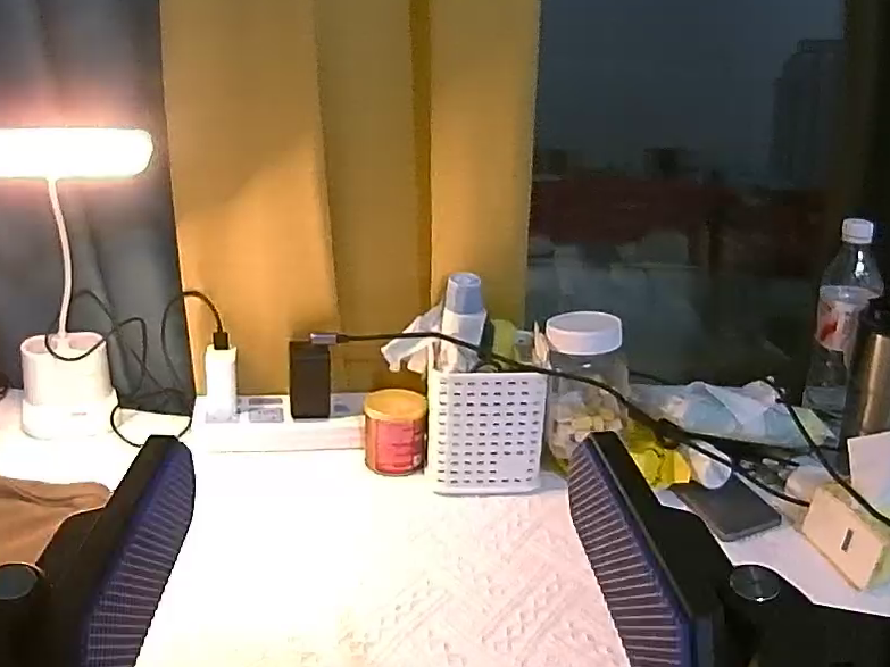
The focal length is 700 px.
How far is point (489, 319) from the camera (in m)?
0.60
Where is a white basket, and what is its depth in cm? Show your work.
Position in the image: (488, 419)
Endpoints: (429, 432), (543, 433)
Size in pixels = sqrt((543 - 429)^2 + (433 - 432)^2) = 114 px
Real size ≈ 9.3 cm
Distance = focal length * real size / size in pixels = 700 * 9.3 / 114 = 57.1 cm
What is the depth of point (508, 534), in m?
0.51
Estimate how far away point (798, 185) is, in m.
0.90
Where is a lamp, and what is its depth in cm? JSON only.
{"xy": [71, 399], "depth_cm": 64.9}
